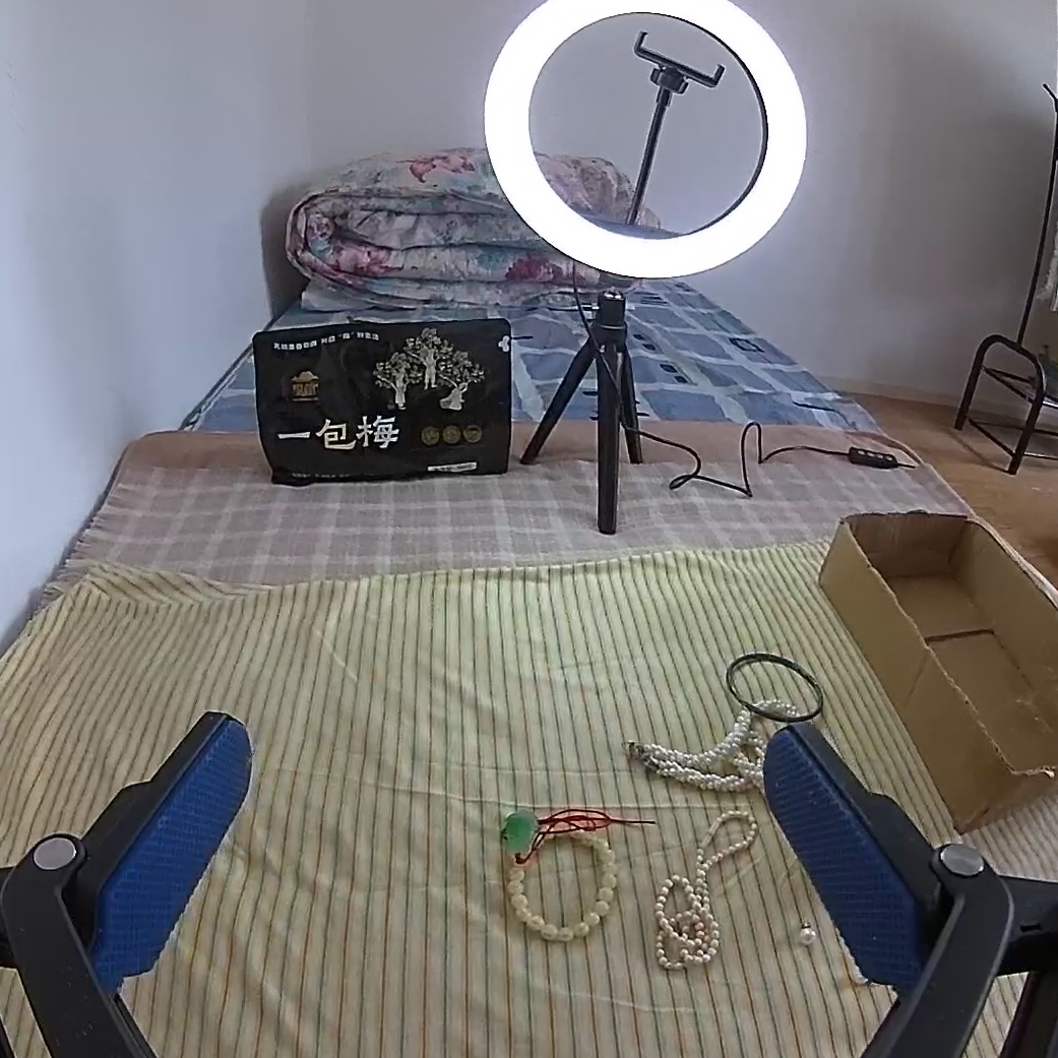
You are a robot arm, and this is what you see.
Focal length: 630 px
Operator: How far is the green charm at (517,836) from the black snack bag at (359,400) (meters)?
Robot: 0.403
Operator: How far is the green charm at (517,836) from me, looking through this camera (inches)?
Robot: 11.4
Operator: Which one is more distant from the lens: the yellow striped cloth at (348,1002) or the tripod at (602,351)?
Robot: tripod
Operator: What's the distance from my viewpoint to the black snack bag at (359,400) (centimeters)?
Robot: 54.9
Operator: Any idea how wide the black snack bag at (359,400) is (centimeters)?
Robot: 14.4
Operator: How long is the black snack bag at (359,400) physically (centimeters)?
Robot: 23.4
